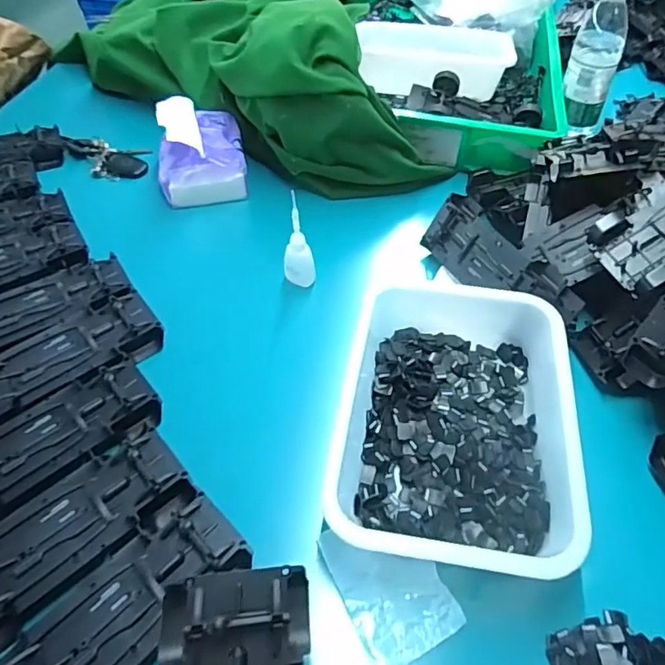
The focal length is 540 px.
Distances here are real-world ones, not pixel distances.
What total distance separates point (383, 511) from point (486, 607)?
0.317ft

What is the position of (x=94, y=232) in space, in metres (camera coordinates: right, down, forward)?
(-0.271, -0.118, 0.630)

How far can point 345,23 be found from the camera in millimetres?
587

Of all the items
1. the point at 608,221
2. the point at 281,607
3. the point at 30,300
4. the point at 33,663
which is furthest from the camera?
the point at 30,300

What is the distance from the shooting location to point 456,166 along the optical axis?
0.720m

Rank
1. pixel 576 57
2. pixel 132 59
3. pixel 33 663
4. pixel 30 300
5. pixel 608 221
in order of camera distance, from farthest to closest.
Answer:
pixel 132 59, pixel 576 57, pixel 30 300, pixel 608 221, pixel 33 663

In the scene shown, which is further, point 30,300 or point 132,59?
point 132,59

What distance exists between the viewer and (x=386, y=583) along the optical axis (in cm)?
41.3

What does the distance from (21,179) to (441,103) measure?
55.0 cm

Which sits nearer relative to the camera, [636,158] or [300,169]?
[636,158]

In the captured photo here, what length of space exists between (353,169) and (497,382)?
1.070 feet

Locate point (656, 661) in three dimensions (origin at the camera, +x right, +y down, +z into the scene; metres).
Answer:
(0.218, 0.218, 0.369)

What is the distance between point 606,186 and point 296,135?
364 mm

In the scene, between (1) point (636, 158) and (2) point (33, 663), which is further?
(1) point (636, 158)

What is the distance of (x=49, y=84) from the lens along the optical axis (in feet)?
2.997

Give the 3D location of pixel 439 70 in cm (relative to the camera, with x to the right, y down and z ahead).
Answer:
(15.3, -37.5, 72.0)

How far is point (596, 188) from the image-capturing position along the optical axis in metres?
0.555

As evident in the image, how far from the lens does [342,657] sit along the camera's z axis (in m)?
0.384

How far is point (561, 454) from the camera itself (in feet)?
1.336

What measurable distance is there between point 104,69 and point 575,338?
2.535ft

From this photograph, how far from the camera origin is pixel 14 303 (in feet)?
1.859

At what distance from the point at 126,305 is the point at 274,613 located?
1.160ft

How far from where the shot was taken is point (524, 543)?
396 millimetres
